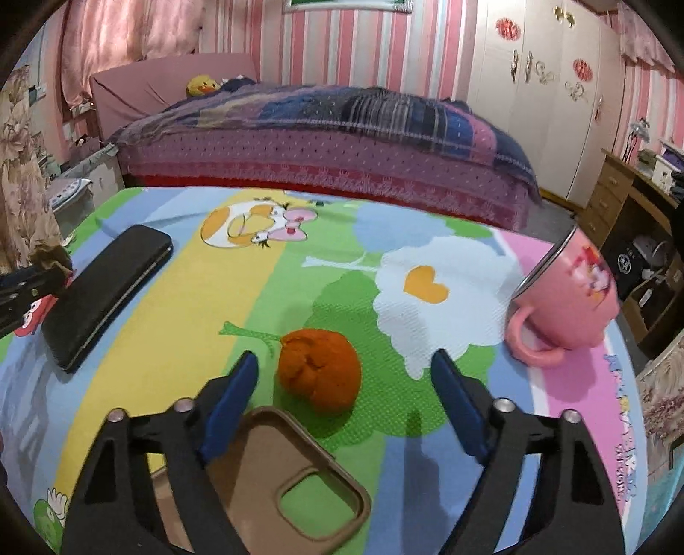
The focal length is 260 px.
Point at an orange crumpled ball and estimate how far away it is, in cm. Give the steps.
Location: (319, 374)
Opposite edges: (277, 365), (361, 376)
Apparent span = sqrt((361 - 277)**2 + (376 - 365)**2) = 85 px
True span ~ 4.0 cm
Distance from the camera = focal length * true span / apparent span = 260 * 4.0 / 85 = 12.2 cm
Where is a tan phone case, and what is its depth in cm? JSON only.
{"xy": [291, 483], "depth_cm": 9.2}
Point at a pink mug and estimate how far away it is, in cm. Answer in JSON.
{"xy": [564, 299], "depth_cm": 12.0}
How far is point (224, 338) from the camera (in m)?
0.148
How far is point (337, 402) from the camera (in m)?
0.112
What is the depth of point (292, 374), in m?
0.116
